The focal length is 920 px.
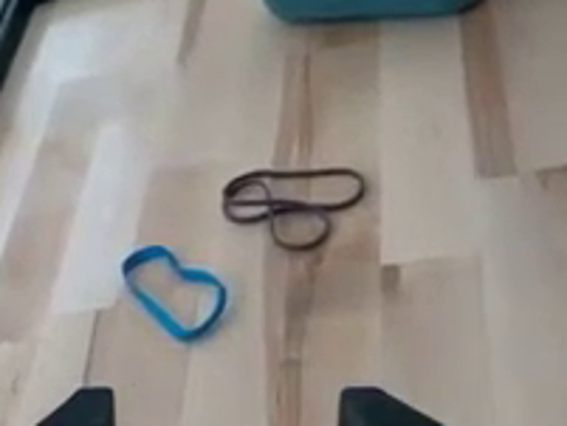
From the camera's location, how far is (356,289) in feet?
1.373

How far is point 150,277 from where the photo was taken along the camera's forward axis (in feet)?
1.519

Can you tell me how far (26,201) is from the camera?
541mm

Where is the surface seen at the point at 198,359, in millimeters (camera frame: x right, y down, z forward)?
(-40, 68, 418)

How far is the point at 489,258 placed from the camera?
16.16 inches

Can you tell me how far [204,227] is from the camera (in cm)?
47.7

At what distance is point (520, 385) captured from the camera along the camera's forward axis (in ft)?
1.192

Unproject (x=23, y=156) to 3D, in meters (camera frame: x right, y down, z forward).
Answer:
(-0.168, -0.037, 0.576)

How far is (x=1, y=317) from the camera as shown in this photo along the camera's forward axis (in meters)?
0.478

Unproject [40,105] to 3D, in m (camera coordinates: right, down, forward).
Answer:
(-0.165, -0.073, 0.610)

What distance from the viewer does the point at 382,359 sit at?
0.390m

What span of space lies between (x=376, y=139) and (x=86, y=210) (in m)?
0.167

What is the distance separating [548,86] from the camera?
1.548 feet

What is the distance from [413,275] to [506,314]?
46mm

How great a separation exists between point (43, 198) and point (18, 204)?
0.056 ft

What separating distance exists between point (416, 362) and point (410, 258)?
0.187ft

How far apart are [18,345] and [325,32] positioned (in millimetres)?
261

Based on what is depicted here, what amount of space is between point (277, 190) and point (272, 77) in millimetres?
98
